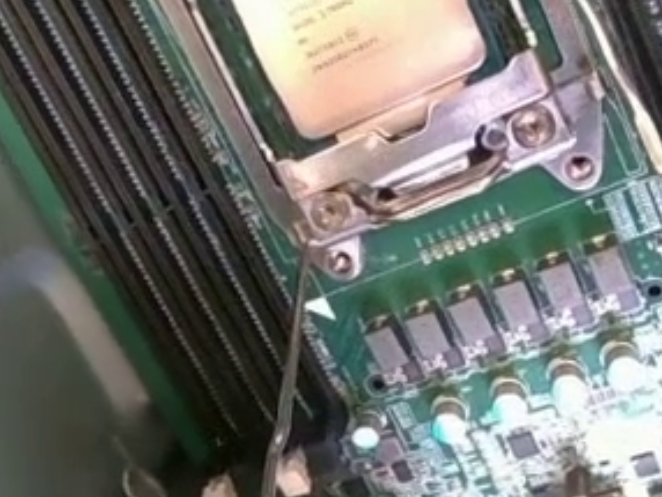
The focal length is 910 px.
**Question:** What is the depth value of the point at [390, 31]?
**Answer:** 0.179 m

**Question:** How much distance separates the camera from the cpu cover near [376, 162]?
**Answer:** 0.189 m

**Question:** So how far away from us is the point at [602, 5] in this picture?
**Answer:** 0.175 m

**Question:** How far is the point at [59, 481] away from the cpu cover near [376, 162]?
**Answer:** 0.099 m

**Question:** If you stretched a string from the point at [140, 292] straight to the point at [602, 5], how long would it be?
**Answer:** 0.120 m

